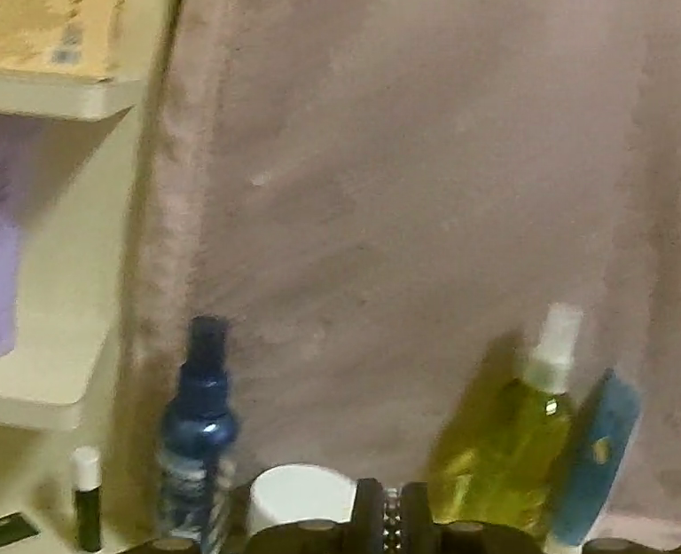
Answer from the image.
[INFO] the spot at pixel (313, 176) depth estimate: 0.31m
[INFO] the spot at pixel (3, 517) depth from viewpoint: 0.33m
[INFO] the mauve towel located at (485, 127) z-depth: 0.32m
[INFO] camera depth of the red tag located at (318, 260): no red tag in this image
